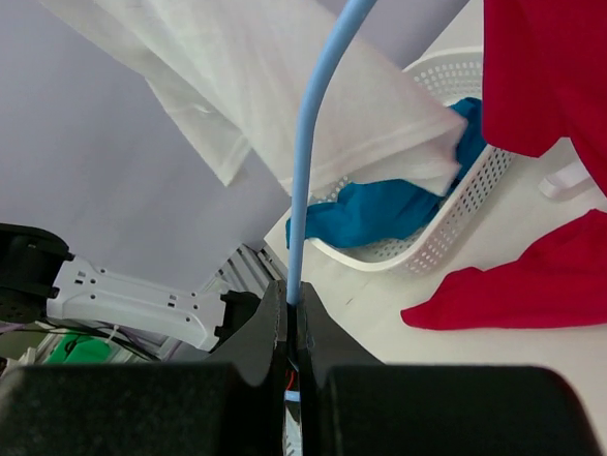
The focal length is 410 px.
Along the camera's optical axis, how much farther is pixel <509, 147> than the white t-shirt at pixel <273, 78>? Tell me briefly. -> Roughly 9.8 centimeters.
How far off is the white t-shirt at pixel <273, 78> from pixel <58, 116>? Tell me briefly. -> It's about 45.8 centimeters.
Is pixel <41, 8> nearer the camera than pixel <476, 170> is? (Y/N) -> N
